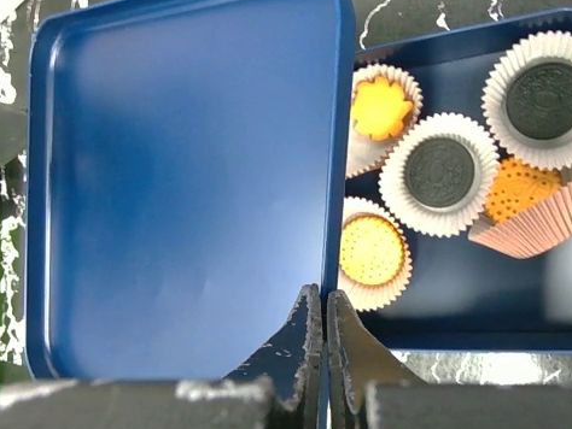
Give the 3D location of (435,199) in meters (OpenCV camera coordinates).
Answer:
(0.099, -0.010, 0.308)

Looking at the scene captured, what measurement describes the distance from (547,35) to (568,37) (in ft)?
0.039

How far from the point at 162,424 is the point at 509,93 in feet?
0.998

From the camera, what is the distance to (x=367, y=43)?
0.341 m

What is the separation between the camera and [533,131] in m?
0.280

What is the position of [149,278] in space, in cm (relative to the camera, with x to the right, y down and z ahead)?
(-5.8, 2.8, 20.8)

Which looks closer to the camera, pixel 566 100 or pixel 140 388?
pixel 140 388

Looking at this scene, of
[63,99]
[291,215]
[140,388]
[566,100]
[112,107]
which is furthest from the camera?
[566,100]

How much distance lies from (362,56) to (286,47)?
0.148 m

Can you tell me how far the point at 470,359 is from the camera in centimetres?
31.1

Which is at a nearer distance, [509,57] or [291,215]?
[291,215]

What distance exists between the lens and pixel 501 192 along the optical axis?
0.287 metres

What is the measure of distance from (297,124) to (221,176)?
3.9 centimetres

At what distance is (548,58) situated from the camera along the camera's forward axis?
0.890 feet

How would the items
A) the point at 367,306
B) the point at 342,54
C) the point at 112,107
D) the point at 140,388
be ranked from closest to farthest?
the point at 140,388, the point at 342,54, the point at 112,107, the point at 367,306

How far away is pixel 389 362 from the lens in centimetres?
8.4

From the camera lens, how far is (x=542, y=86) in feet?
0.903

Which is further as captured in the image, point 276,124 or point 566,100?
point 566,100

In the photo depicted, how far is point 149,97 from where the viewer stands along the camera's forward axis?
21.0cm

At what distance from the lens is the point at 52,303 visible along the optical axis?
25.2 centimetres

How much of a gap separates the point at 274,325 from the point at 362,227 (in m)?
0.173

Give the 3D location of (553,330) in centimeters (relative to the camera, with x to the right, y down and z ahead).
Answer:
(17.1, 7.4, 28.3)

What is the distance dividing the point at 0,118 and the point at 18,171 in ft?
0.944
